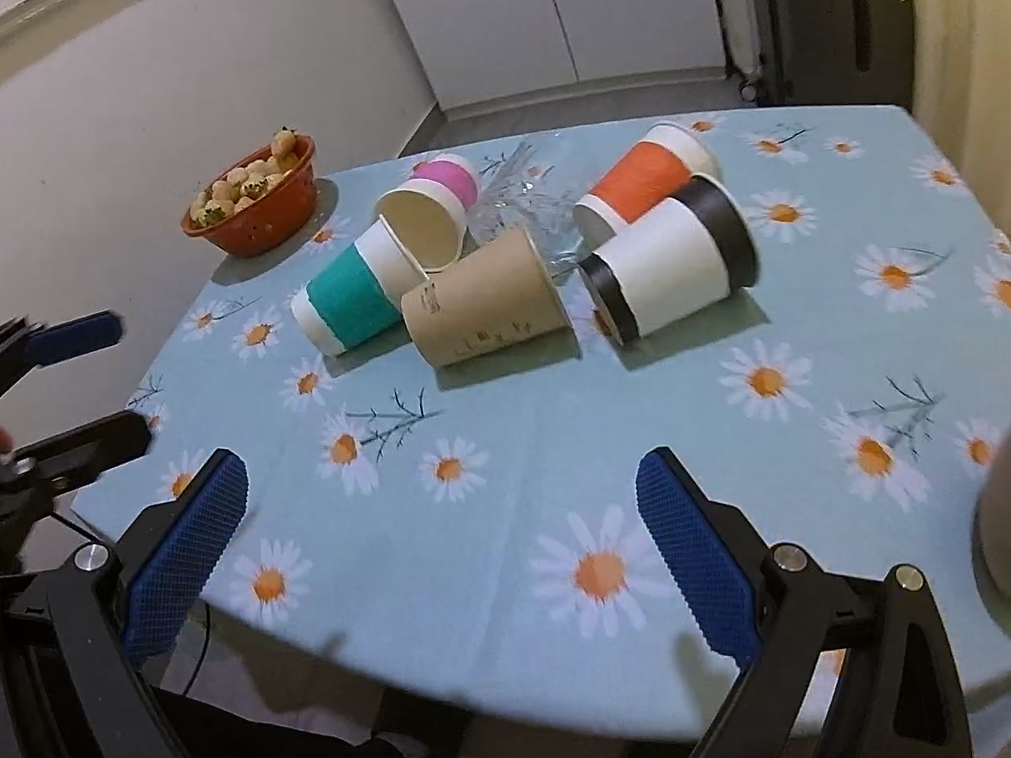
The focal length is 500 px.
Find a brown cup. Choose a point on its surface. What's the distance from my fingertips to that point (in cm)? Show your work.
Where the fingertips would meet: pixel (441, 457), depth ≈ 12.9 cm
Brown cup: pixel (489, 308), depth ≈ 27.4 cm
Forward = object depth − fingertip depth = 27.4 − 12.9 = 14.5 cm
Right of the fingertips ≈ 2.8 cm
Down from the fingertips ≈ -4.3 cm
Straight-line distance = √(forward² + right² + down²) = √(14.5² + 2.8² + (-4.3)²) = 15.4 cm
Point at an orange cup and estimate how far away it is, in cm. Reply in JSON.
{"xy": [648, 171], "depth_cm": 28.5}
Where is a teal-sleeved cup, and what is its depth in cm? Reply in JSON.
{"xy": [356, 297], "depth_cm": 32.9}
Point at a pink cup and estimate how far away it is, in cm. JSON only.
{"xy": [433, 203], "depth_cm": 35.2}
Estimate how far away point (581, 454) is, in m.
0.243
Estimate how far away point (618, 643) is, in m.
0.169
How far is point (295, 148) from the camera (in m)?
0.569
